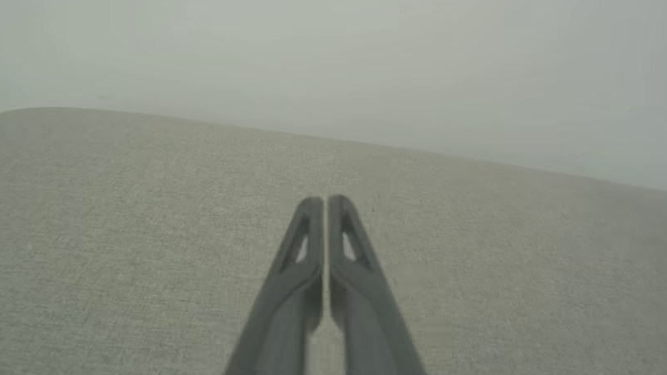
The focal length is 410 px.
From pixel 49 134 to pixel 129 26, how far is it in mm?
284

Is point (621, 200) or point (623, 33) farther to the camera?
point (623, 33)

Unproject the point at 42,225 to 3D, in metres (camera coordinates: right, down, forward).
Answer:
(-0.200, 0.026, 0.280)

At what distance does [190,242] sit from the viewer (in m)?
0.284

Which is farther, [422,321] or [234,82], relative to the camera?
[234,82]

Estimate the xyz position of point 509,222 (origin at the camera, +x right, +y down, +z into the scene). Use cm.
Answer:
(15.9, 3.2, 36.0)

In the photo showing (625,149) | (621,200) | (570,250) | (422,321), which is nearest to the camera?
(422,321)

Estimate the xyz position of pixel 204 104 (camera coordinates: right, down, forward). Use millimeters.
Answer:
(-212, -139, 672)

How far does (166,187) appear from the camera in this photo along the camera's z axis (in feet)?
1.106

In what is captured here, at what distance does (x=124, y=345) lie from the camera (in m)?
0.215

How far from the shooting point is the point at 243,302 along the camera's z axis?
0.813 ft

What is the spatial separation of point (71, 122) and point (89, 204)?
0.190 meters

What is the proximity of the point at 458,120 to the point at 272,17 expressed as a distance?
0.338 meters

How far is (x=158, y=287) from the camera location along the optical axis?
9.81 inches

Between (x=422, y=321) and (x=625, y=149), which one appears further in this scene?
(x=625, y=149)

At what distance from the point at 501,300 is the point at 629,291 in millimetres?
114

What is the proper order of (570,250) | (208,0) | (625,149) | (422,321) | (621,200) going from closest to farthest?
(422,321)
(570,250)
(621,200)
(208,0)
(625,149)

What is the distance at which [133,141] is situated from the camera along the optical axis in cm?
40.6

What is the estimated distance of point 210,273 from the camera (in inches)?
10.37

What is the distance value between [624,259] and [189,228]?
0.357m

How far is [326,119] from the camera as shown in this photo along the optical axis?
0.675 meters

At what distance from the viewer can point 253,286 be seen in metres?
0.259

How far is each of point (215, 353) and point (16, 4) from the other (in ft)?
2.193
